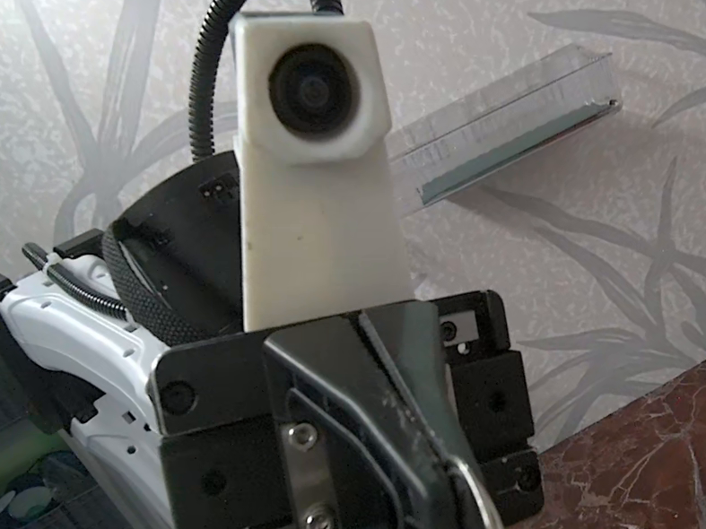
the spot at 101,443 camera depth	0.471 m
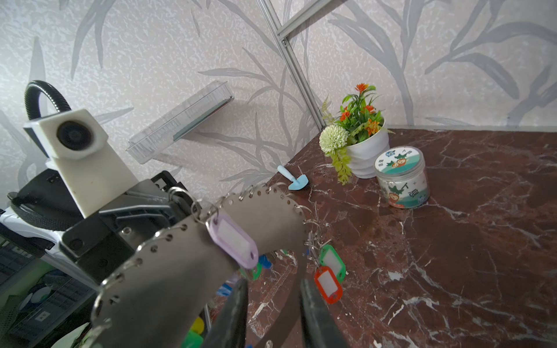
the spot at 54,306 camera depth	1.545 m
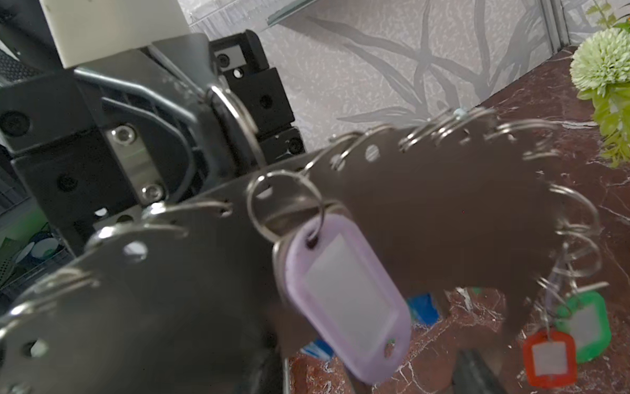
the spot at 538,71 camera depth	0.648 m
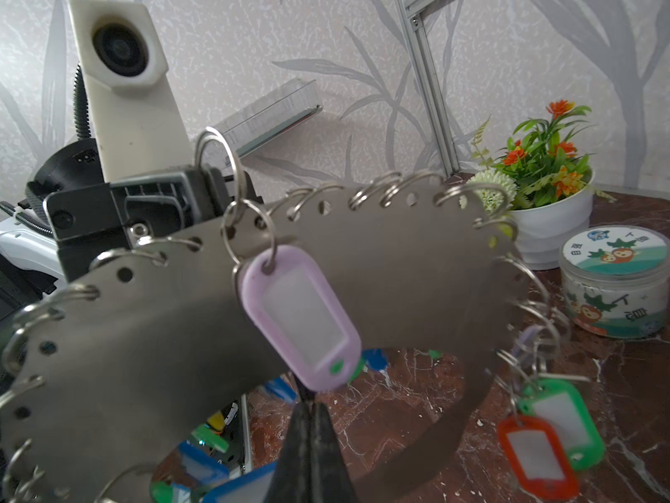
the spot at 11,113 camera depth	0.489 m
